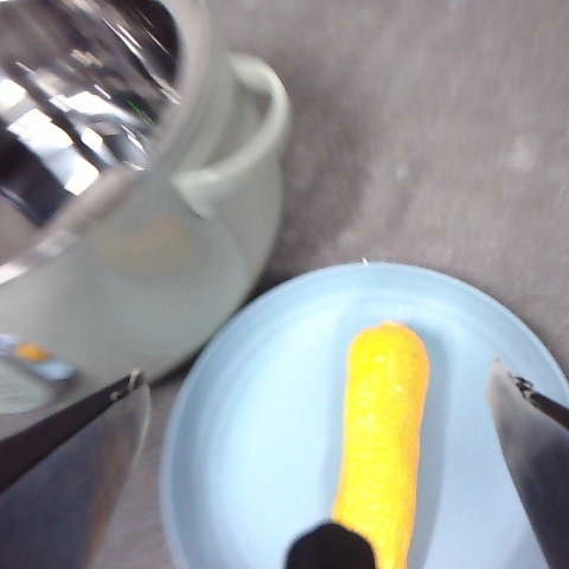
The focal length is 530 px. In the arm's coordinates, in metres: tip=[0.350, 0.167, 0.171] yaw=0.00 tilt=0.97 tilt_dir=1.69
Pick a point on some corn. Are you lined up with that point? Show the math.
Corn: at (383, 433)
Spot straight below the gripper: (366, 494)
Error right in the picture ≈ 0.009 m
Error up in the picture ≈ 0.025 m
Picture right, in the arm's axes = (cos(yaw), sin(yaw)) = (cos(0.00), sin(0.00)) = (1.000, 0.000)
Picture up, in the arm's axes = (-sin(yaw), cos(yaw)) = (0.000, 1.000)
Move = error right * picture right + error up * picture up = 0.009 * (1.000, 0.000) + 0.025 * (0.000, 1.000) = (0.009, 0.025) m
Goal = tip + move = (0.350, 0.167) + (0.009, 0.025) = (0.359, 0.192) m
Length of the move = sqrt(0.009^2 + 0.025^2) = 0.027 m
Lined up (within 0.02 m)? 0.027 >= 0.02, so no
